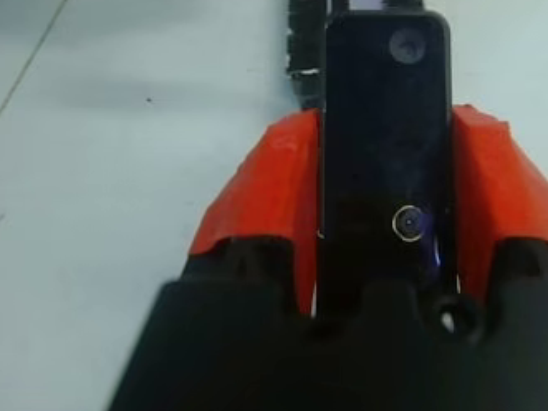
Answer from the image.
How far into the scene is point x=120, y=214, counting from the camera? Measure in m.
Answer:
0.203 m
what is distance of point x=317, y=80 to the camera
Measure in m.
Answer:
0.176 m
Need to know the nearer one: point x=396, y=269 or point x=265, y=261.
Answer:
point x=265, y=261
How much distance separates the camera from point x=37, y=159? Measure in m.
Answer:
0.223 m
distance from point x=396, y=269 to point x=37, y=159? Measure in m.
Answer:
0.173 m
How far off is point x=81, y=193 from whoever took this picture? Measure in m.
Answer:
0.211 m
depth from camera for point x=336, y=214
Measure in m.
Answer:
0.106 m
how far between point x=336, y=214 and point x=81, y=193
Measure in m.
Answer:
0.136 m
